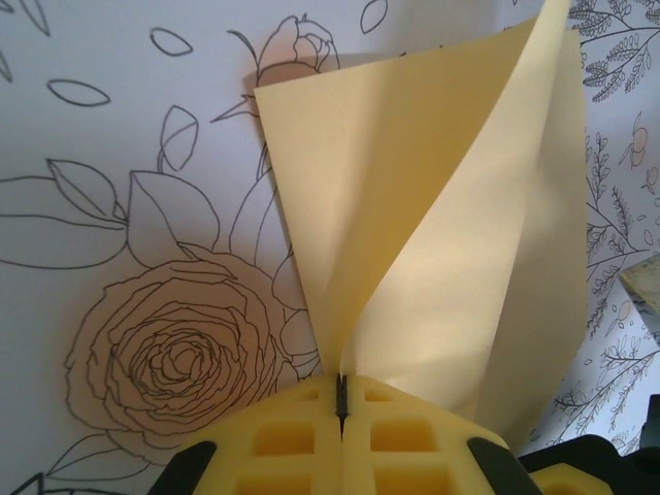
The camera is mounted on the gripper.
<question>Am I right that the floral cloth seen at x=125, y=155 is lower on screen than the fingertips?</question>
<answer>no</answer>
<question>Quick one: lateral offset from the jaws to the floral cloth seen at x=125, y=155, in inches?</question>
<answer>1.4 left</answer>
